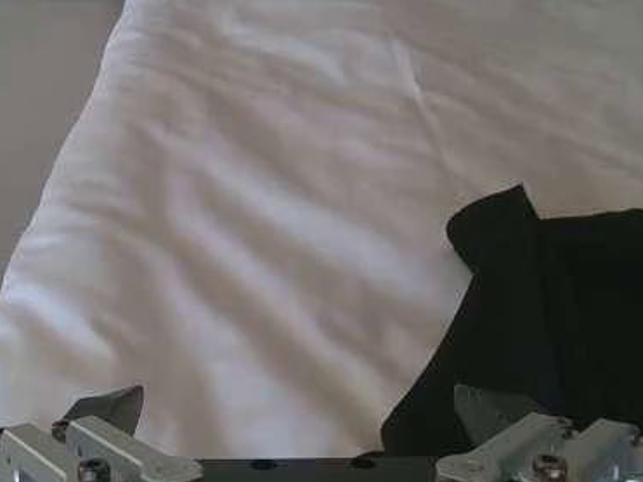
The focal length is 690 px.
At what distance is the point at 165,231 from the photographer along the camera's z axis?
1.426ft

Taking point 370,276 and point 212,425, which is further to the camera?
point 370,276

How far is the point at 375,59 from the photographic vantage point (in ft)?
2.18

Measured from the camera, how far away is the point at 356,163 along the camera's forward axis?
0.51 m

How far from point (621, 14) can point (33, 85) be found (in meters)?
0.79

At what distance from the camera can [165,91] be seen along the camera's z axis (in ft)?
1.97

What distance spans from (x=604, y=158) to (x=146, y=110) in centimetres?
37.0

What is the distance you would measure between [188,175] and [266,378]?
8.03 inches

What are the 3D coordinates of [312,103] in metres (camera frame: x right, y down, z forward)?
(-0.008, -0.120, 0.594)

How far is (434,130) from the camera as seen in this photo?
54.7 cm

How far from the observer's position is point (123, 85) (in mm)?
613

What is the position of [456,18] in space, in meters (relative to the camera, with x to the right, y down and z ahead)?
(0.149, -0.249, 0.775)

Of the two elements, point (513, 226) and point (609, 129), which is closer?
point (513, 226)

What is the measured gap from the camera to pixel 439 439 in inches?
11.69

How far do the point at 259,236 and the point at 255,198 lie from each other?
0.04 meters

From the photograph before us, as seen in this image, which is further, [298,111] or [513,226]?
[298,111]

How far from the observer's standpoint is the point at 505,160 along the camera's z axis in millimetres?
521
